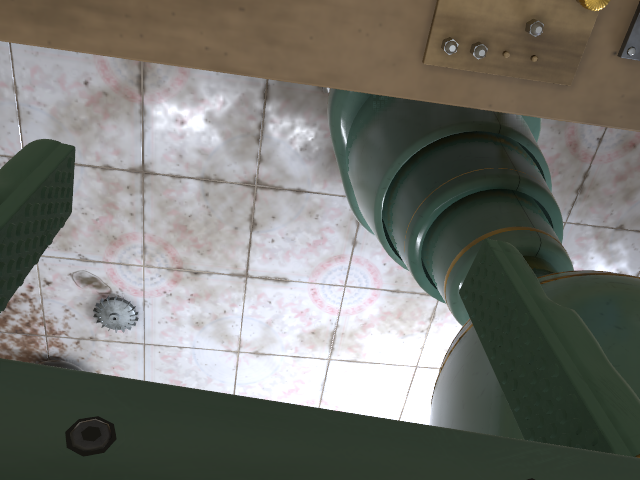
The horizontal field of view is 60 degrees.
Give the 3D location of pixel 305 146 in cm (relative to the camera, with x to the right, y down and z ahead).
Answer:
(-3.8, -24.5, 145.4)

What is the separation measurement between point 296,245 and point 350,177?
1.646 feet

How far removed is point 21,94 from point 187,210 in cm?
48.8

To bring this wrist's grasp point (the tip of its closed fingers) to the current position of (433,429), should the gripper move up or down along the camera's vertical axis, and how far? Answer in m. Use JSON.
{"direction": "down", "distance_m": 0.028}

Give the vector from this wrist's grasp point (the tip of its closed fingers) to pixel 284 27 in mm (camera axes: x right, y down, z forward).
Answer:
(-25, -205, 391)

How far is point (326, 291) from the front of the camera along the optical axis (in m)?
1.70

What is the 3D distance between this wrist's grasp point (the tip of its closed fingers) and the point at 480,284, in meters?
0.06

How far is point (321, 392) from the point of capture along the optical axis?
1.92 m

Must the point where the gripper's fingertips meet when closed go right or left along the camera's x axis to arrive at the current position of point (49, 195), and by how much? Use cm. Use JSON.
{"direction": "left", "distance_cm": 5.1}

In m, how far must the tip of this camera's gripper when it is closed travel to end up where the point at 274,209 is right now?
1.40

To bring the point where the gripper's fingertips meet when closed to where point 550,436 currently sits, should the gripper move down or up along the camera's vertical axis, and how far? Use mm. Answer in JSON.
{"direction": "down", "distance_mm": 43}

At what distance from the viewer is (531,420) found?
119mm

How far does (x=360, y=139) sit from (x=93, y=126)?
738 mm

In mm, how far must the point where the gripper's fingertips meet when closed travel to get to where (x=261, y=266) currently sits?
1498

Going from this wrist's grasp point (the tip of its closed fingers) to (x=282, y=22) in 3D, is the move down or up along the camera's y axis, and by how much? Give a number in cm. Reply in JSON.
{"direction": "up", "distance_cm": 20.9}

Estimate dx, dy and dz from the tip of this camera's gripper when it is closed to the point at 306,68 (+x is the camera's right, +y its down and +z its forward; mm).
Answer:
(-4, -171, 413)

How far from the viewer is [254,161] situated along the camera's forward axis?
1.47 metres

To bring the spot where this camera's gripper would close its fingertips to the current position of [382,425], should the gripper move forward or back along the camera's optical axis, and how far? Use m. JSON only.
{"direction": "back", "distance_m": 0.085}

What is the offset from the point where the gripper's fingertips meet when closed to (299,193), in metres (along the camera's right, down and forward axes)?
(-0.047, -0.124, 1.371)

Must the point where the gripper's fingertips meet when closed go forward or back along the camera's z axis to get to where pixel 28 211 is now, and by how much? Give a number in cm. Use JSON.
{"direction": "back", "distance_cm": 4.0}
